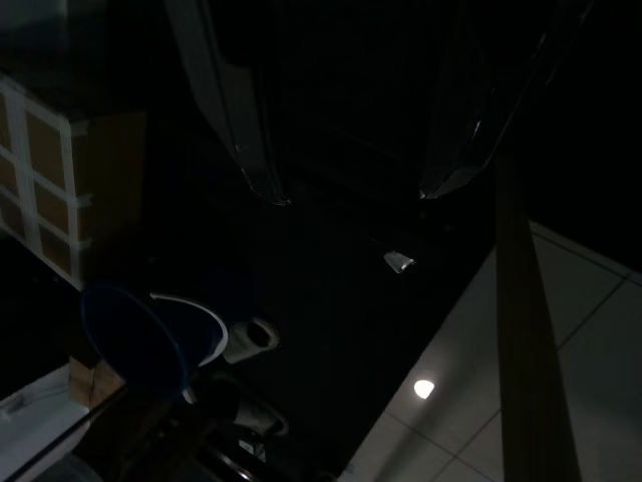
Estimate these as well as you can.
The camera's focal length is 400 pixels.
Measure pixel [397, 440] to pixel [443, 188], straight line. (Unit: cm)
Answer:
108.3 centimetres
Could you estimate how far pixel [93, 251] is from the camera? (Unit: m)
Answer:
0.782 metres
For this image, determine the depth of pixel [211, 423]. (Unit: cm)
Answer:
103.4 centimetres
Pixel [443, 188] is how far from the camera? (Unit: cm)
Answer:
10.0 centimetres
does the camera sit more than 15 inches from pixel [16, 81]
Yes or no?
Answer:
yes
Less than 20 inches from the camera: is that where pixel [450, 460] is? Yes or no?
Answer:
no
